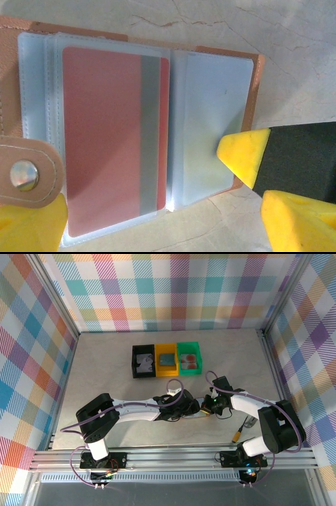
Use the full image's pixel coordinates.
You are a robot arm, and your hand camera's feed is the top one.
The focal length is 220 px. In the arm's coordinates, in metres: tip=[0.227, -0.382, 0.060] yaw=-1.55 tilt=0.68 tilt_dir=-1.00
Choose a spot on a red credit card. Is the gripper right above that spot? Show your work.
Red credit card: at (105, 136)
Spot straight below the gripper: (134, 183)
Offset right in the image ≈ -0.014 m
Offset up in the image ≈ 0.027 m
Image right, in the arm's axes = (cos(yaw), sin(yaw)) = (cos(-1.55), sin(-1.55)) = (0.021, -1.000)
Image up, in the arm's axes = (-sin(yaw), cos(yaw)) = (1.000, 0.021)
Move = offset right · image right + offset up · image up = -0.014 · (0.021, -1.000) + 0.027 · (1.000, 0.021) = (0.027, 0.015) m
New position = tip + move = (0.227, -0.382) + (0.027, 0.015) = (0.254, -0.367) m
Length of the move = √(0.027² + 0.015²) = 0.031 m
Lined up (within 0.02 m)? 0.031 ≥ 0.02, so no
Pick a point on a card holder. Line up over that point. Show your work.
Card holder: at (2, 69)
Spot straight below the gripper: (134, 183)
Offset right in the image ≈ -0.052 m
Offset up in the image ≈ 0.057 m
Image right, in the arm's axes = (cos(yaw), sin(yaw)) = (cos(-1.55), sin(-1.55)) = (0.021, -1.000)
Image up, in the arm's axes = (-sin(yaw), cos(yaw)) = (1.000, 0.021)
Move = offset right · image right + offset up · image up = -0.052 · (0.021, -1.000) + 0.057 · (1.000, 0.021) = (0.056, 0.053) m
New position = tip + move = (0.227, -0.382) + (0.056, 0.053) = (0.283, -0.329) m
Length of the move = √(0.056² + 0.053²) = 0.077 m
Lined up already (within 0.02 m)? 0.077 ≥ 0.02, so no
